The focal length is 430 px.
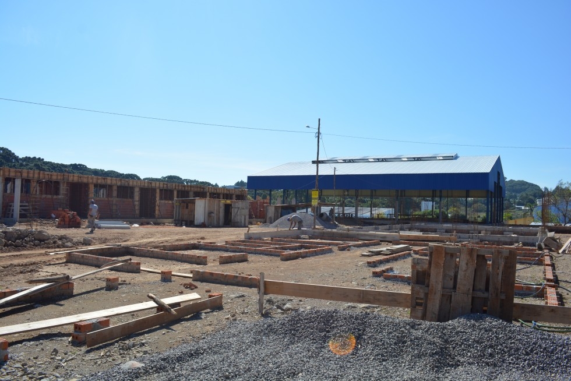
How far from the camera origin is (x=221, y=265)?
1250 centimetres

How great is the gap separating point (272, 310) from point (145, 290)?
9.88 ft

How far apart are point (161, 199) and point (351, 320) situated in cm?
3516

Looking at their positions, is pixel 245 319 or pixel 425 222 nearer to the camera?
pixel 245 319

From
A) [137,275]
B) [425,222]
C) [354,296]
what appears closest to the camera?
[354,296]

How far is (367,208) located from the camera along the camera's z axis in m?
69.8

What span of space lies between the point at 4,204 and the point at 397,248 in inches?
1001

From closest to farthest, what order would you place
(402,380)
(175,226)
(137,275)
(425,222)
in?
(402,380) < (137,275) < (175,226) < (425,222)

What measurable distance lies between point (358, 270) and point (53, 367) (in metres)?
8.39

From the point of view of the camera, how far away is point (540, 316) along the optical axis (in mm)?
5562

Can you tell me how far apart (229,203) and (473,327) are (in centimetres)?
2899

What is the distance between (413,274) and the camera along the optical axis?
19.7 feet

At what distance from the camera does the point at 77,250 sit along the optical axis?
13.5 meters

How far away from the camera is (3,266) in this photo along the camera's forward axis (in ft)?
38.4

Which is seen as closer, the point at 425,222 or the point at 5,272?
the point at 5,272

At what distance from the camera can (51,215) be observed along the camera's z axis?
30016 mm

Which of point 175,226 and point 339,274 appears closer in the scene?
point 339,274

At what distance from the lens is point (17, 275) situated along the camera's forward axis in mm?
10555

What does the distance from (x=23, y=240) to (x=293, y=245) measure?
10.1 m

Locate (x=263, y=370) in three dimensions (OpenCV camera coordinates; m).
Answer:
(-0.23, 1.91, 4.60)

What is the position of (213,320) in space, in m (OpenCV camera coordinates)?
(-1.12, 2.03, 6.75)

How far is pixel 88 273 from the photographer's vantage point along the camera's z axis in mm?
9086

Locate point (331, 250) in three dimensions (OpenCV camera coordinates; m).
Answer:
(1.76, 2.32, 16.66)
